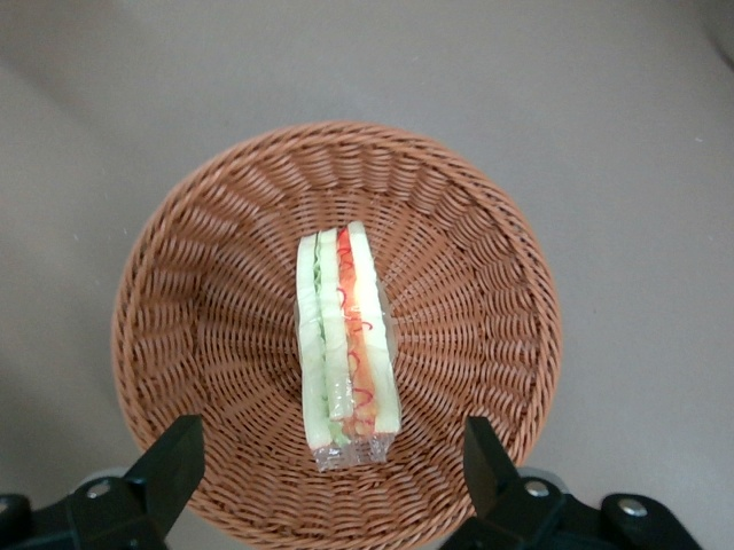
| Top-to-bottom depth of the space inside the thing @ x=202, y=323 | 4.4 centimeters |
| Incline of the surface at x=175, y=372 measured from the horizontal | 51 deg |
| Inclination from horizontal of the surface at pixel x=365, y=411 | 25 deg |
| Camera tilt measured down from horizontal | 85 deg |
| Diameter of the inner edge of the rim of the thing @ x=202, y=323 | 27.1 centimeters |
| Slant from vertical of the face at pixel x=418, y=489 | 37 deg |
